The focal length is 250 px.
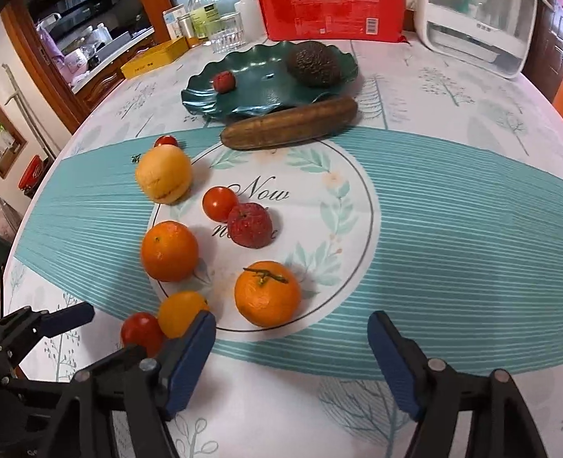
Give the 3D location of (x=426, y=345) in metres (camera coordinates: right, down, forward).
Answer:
(0.093, 0.074, 0.128)

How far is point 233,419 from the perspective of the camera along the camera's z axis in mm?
124

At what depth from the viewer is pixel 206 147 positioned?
256 mm

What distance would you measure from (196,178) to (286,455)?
243mm

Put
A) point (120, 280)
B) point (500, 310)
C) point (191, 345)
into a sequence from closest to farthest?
point (191, 345), point (500, 310), point (120, 280)

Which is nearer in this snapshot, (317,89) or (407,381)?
(407,381)

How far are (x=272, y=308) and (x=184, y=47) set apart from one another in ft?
2.317

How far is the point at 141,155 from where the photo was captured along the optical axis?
278 millimetres

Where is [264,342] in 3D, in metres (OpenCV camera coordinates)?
(-0.011, 0.072, 0.148)

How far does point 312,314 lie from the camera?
0.153 metres

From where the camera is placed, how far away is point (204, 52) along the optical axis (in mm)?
471

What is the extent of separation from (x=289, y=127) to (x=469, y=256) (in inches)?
7.28

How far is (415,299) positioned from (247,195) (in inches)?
6.06

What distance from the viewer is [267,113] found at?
0.228 meters

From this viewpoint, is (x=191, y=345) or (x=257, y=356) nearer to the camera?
(x=191, y=345)

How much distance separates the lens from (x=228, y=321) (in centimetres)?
15.9

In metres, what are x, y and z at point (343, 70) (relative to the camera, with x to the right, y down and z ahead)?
(0.078, -0.208, 0.270)

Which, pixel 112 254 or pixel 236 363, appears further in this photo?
pixel 112 254

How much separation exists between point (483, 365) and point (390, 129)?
0.766ft

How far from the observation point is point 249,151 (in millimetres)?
238

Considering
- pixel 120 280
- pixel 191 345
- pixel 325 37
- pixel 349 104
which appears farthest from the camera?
pixel 325 37

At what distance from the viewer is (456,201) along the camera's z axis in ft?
0.577

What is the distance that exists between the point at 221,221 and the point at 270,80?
0.231 metres
